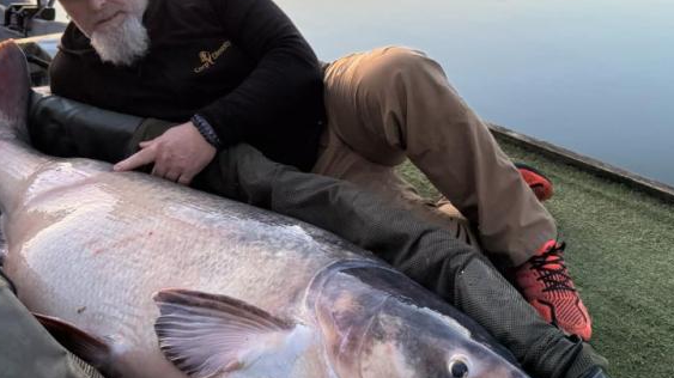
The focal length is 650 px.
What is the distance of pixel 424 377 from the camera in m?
1.43

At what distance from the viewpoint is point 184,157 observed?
2.35 m

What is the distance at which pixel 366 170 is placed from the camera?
2642 millimetres

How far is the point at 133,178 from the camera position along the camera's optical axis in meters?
2.29

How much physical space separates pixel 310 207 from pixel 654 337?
1.38 m

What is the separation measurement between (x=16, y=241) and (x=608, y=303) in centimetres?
223

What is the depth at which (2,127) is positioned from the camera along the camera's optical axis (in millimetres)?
2684

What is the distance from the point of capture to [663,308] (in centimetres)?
255

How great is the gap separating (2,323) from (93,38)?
61.1 inches

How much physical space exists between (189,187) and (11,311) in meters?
1.04

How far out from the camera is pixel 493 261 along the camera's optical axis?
92.1 inches

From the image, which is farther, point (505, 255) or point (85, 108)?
point (85, 108)

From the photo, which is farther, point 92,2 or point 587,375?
point 92,2

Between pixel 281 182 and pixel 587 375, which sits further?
pixel 281 182

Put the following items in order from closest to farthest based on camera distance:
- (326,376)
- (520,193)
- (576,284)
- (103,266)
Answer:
(326,376)
(103,266)
(520,193)
(576,284)

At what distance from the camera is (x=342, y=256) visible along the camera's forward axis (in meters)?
1.81

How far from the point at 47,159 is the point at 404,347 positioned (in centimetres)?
171

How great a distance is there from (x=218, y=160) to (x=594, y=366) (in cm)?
148

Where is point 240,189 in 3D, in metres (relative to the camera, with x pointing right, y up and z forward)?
(-0.35, 0.00, 2.36)

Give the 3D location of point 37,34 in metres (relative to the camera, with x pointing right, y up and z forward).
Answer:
(-2.23, 1.16, 4.83)

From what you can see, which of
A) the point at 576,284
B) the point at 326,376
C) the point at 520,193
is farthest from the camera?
the point at 576,284

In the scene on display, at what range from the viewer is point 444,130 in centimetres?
225

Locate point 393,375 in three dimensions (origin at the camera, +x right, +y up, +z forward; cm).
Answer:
(12, -41, 144)
